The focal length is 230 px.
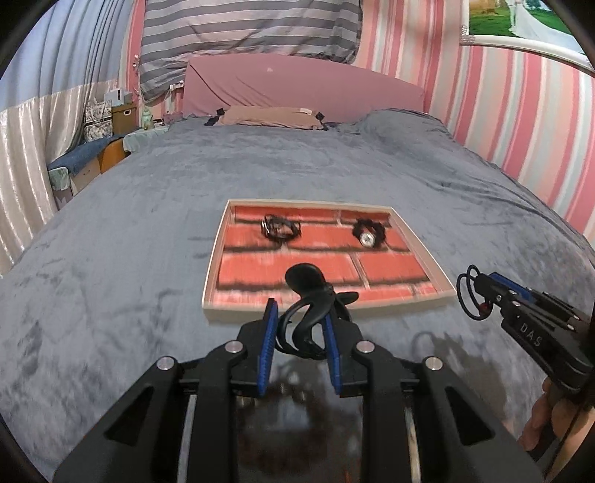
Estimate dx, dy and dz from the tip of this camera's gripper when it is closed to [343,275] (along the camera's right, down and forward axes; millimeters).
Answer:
(64, 10, 189)

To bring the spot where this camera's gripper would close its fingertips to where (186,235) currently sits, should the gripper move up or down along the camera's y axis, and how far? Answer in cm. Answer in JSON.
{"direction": "up", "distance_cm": 4.9}

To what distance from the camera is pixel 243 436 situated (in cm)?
14.1

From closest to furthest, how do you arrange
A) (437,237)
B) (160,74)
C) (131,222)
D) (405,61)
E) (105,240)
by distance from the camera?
(105,240), (131,222), (437,237), (160,74), (405,61)

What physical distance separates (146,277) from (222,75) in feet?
5.601

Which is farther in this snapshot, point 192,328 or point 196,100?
point 196,100

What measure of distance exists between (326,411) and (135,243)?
0.368 meters

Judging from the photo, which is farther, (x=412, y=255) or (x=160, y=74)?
(x=160, y=74)

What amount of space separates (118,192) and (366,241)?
60.5cm

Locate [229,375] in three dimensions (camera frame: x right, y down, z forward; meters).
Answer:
(-0.021, 0.041, 0.060)

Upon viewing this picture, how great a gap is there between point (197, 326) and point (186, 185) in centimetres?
40.1

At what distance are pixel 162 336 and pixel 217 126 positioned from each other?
1.250 m

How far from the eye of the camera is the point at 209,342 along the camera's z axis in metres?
0.213

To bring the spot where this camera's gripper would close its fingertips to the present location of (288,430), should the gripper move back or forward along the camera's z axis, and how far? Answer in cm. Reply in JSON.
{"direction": "forward", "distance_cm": 2.0}

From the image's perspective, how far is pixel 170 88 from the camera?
129.6 cm

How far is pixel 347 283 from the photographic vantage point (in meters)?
0.309

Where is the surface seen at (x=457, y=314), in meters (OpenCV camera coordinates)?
(0.240, 0.107, 0.273)

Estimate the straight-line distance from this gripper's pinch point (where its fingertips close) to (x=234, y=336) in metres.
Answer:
0.133

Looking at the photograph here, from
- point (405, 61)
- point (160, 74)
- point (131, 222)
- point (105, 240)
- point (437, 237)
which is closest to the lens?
point (105, 240)

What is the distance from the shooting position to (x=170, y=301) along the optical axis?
24.5cm

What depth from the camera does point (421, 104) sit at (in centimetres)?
151.9

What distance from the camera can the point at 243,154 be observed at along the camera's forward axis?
2.370 feet

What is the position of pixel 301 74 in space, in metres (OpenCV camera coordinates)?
(0.020, -1.269, 1.377)

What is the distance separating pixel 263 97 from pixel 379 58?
106.0 cm

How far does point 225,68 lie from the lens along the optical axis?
1.279 m

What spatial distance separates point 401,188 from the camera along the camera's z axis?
2.135 feet

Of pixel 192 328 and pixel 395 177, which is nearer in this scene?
pixel 192 328
